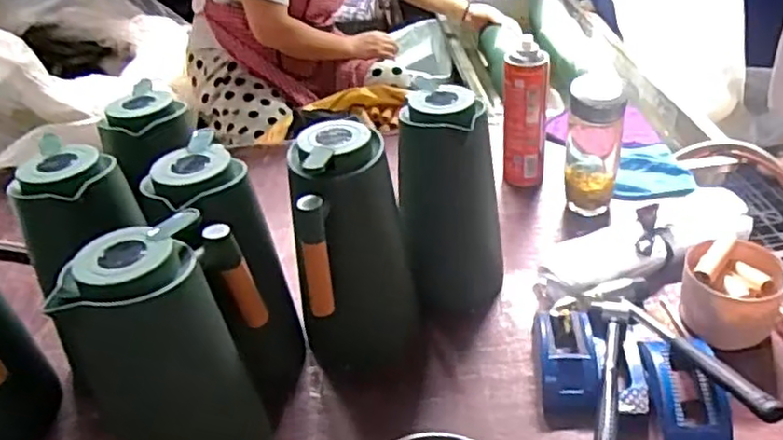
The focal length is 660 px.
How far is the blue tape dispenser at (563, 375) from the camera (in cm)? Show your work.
Edges: (569, 311), (568, 424)
Actual size ≈ 12.0 cm
Size in the image = √((569 − 568)² + (424 − 311)²) = 113 px
Distance from the camera = focal length × actual size ÷ size in the image = 660 × 12.0 ÷ 113 = 70.1 cm
